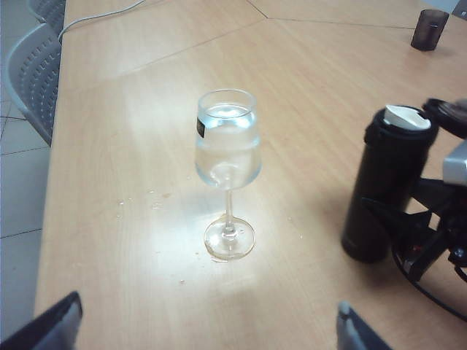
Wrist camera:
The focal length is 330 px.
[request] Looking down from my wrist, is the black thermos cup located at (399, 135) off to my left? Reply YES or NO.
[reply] NO.
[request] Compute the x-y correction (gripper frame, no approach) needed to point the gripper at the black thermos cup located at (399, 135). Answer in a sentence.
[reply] The in-plane displacement from the gripper axis to the black thermos cup located at (399, 135) amounts to 6.4 in to the right and 1.7 in down.
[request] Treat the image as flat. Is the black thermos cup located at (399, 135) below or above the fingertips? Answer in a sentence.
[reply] The black thermos cup located at (399, 135) appears above the fingertips in the image.
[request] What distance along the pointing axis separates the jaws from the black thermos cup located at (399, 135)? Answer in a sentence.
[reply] In the pointing direction, the distance still to close between the jaws and the black thermos cup located at (399, 135) is 9.4 in.
